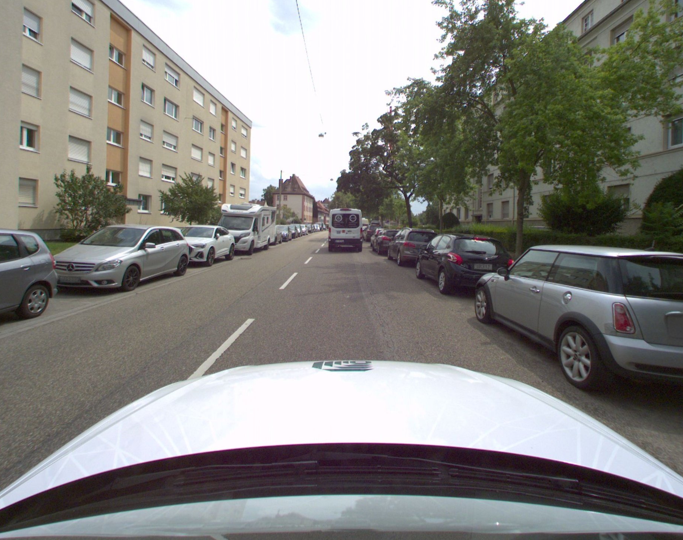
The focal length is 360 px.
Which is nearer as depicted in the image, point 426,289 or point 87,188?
point 426,289

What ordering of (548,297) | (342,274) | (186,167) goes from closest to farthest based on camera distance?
(548,297) → (342,274) → (186,167)

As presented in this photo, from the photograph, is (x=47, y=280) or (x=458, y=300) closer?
(x=47, y=280)

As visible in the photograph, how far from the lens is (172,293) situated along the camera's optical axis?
27.8 feet

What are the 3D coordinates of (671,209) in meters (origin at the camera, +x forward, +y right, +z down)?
(9.42, 8.60, -1.58)

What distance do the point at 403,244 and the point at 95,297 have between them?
10313 millimetres

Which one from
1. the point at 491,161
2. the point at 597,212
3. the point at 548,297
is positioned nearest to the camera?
the point at 548,297

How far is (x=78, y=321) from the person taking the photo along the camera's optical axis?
6.07 metres

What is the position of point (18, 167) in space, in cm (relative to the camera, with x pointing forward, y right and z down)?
(1429, -1330, -415)

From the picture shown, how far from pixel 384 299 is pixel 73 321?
552cm

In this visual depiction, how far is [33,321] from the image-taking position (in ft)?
20.1

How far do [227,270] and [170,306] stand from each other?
5582 mm

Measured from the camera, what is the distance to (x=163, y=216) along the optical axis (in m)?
29.8

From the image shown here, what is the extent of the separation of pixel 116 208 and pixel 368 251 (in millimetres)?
15101

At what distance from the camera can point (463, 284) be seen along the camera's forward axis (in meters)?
8.41

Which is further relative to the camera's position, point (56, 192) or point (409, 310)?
point (56, 192)

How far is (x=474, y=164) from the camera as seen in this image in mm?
14025

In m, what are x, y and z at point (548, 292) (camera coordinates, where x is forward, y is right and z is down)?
(4.35, 2.43, 0.25)

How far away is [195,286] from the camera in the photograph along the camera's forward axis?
942 cm

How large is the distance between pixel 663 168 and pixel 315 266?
17528 mm

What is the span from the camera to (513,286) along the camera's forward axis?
517 centimetres

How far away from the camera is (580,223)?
1631cm

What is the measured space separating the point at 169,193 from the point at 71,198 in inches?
441
